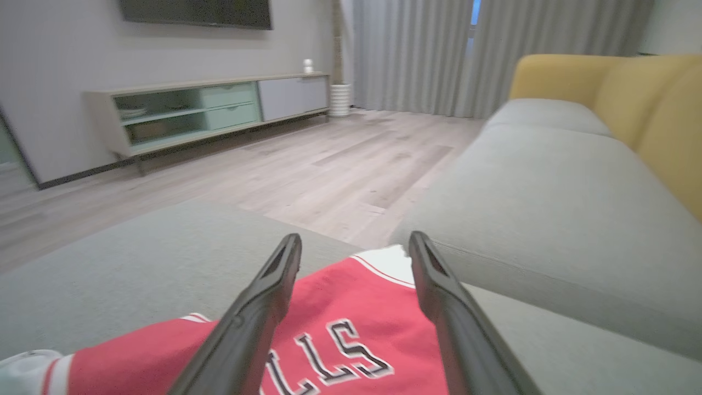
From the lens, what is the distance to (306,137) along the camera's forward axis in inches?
95.47

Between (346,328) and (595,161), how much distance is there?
0.912 meters

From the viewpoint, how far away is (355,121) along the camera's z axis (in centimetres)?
299.9

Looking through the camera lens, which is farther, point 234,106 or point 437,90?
point 437,90

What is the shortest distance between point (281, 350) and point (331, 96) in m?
3.173

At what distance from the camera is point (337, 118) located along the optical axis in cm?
312.0

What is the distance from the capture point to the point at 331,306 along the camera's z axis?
0.274m

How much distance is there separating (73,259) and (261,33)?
104.53 inches

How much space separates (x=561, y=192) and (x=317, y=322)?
1.951 ft

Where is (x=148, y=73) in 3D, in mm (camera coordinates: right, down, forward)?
(-1366, -989, 1769)

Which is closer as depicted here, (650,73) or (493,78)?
(650,73)

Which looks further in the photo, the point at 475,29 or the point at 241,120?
the point at 475,29

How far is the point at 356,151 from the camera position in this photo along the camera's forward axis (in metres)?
2.053

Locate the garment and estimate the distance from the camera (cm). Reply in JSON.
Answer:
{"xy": [351, 317], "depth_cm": 26.3}

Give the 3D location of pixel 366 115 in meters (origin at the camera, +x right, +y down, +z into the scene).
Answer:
(0.177, -1.270, 3.284)

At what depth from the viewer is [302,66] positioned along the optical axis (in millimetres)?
2855

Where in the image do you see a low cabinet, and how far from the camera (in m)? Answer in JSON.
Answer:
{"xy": [213, 109], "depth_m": 1.889}

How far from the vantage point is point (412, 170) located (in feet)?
5.593

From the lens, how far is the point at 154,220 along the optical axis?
0.492 metres
